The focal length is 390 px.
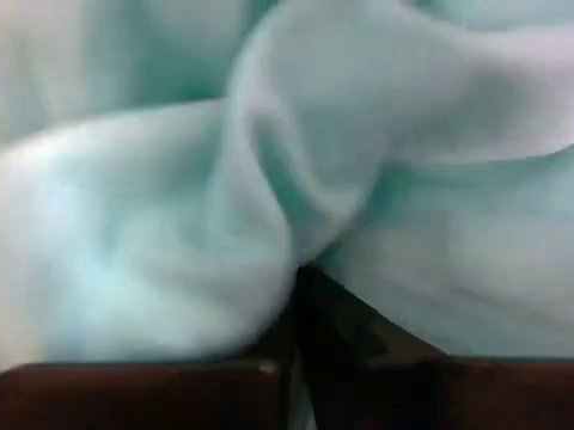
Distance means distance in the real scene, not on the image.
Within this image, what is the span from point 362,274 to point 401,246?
0.012 metres

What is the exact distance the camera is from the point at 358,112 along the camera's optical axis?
0.289ft

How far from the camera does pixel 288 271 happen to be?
0.087 m

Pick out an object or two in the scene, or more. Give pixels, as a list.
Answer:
- turquoise shirt [288, 244]

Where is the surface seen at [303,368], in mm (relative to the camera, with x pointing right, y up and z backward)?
(4, -35, -89)

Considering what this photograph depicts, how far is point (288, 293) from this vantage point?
84 millimetres

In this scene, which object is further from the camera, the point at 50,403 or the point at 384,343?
the point at 384,343

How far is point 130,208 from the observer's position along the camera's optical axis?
91mm

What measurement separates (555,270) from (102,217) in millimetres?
111

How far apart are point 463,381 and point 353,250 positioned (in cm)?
6.5

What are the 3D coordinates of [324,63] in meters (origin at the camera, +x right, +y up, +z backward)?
(0.008, 0.033, -0.085)

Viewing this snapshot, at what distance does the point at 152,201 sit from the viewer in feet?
0.301

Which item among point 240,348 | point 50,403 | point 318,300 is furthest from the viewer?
point 318,300

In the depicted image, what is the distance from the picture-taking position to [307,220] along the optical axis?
0.304ft

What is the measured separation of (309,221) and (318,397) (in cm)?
3.8

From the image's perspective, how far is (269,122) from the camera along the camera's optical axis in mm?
86

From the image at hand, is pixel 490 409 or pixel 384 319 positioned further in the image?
pixel 384 319

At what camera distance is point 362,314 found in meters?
0.073
